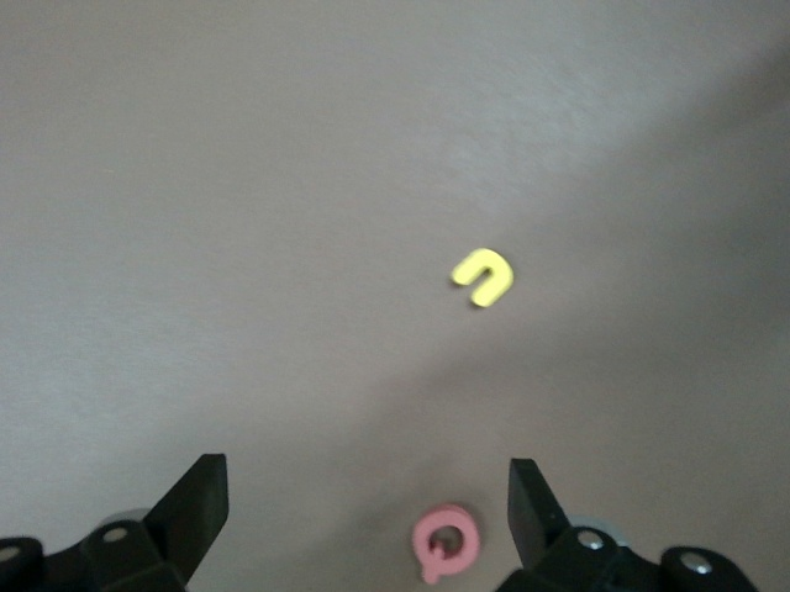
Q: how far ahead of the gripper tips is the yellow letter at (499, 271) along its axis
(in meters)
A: 0.07 meters
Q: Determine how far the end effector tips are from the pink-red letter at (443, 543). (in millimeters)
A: 103 millimeters
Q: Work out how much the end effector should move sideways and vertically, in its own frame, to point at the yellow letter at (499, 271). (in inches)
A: right by 2 inches; up by 3 inches
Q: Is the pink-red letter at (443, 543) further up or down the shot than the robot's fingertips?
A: down
